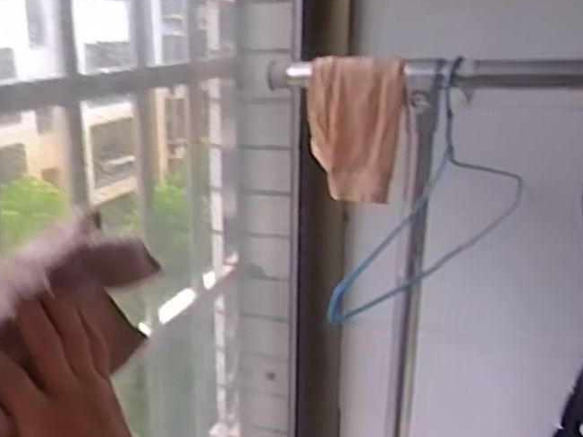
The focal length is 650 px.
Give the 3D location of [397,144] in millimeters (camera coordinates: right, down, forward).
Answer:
(98, -73, 680)

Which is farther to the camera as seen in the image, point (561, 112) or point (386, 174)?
point (561, 112)

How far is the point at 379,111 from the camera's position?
0.660 metres

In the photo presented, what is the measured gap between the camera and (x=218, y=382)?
1.026m

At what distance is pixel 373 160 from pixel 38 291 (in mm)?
418

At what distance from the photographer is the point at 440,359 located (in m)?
0.988

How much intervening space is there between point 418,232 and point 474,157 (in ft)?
0.921

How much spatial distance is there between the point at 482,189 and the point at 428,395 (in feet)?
1.102

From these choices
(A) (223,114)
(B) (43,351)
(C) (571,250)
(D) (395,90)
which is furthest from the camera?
(A) (223,114)

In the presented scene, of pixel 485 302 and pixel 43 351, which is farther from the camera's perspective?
pixel 485 302

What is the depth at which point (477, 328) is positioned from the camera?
93.6 centimetres

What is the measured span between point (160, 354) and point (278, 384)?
0.293 meters

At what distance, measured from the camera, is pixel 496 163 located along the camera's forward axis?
898mm

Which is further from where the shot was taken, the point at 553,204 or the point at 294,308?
the point at 294,308

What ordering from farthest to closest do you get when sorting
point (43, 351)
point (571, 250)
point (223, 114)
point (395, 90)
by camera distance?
1. point (223, 114)
2. point (571, 250)
3. point (395, 90)
4. point (43, 351)

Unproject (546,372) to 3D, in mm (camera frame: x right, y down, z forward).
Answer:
(302, 191, 871)

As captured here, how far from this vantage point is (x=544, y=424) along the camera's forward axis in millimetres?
892

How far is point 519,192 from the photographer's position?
0.838 m

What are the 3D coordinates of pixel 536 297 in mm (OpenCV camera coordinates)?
(284, 97, 853)

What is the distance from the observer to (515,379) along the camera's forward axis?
90.6cm

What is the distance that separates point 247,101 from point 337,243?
23.0 cm

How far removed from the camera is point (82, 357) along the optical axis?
1.220 feet

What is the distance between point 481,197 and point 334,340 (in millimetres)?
288
